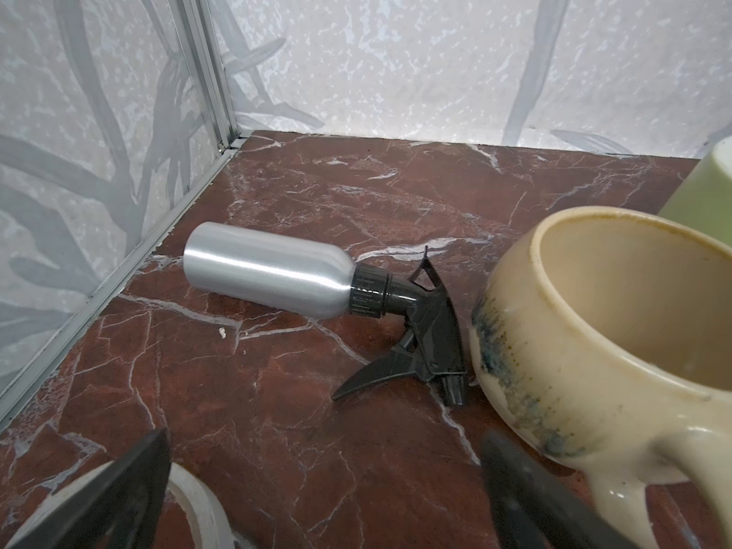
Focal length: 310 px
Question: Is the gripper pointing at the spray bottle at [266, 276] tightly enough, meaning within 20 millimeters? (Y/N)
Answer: N.

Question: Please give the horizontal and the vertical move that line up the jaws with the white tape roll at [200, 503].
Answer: 53 millimeters left / 52 millimeters down.

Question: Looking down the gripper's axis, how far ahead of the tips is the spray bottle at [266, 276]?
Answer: 113 millimeters.

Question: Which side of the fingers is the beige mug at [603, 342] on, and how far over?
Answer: 90 millimeters right.

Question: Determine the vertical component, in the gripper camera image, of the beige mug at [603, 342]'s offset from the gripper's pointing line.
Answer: 24 millimeters up.

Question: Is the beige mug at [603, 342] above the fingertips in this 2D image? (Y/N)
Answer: Y.

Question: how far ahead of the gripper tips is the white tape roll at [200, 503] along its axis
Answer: 15 millimeters.

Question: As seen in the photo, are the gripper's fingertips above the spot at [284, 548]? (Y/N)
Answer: Y.

